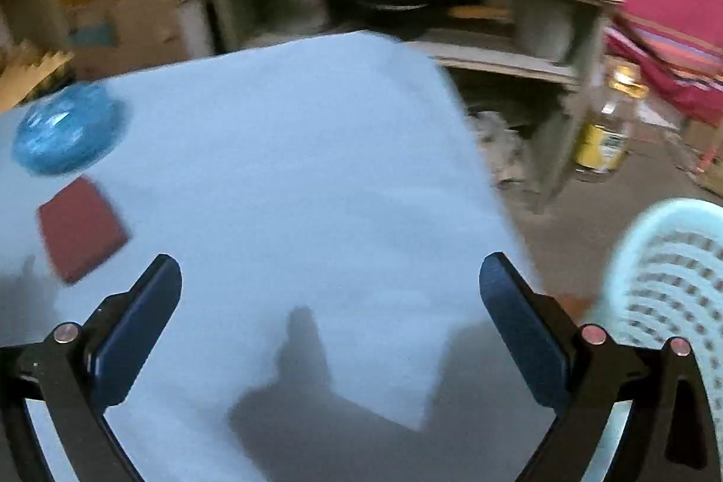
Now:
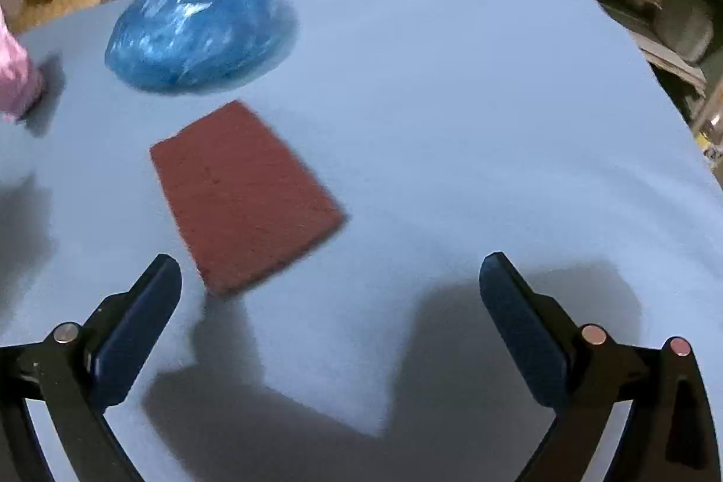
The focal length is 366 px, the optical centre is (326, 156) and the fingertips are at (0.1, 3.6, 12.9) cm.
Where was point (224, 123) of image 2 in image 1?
[75, 192]
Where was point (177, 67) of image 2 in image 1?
[52, 157]
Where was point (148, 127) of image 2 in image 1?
[40, 197]
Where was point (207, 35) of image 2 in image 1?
[67, 134]
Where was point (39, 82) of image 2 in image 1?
out of view
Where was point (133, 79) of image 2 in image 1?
[30, 167]
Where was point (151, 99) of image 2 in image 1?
[43, 180]
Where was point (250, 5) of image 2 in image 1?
[93, 110]
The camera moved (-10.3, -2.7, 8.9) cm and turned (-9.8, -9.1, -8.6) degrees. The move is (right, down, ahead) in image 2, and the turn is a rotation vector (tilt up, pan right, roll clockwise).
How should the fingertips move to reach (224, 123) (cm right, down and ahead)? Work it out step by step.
In image 1: (75, 192)
Lens distortion: too large to triangulate
Depth by eye: about 16.5 cm
Right of the camera: about -4.7 cm
Down from the camera: about -1.6 cm
From the fingertips = (right, down, depth) - fingertips = (-4.7, -1.6, 16.5) - (0.1, 3.6, 12.9) = (-4.8, -5.2, 3.6) cm
Between the fingers? no
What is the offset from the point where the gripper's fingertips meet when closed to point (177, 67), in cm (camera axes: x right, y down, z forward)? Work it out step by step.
In image 1: (52, 157)
Lens distortion: too large to triangulate
Depth by eye: about 18.2 cm
Right of the camera: about -8.0 cm
Down from the camera: about -4.8 cm
From the fingertips = (right, down, depth) - fingertips = (-8.0, -4.8, 18.2) - (0.1, 3.6, 12.9) = (-8.1, -8.4, 5.3) cm
Between the fingers? no
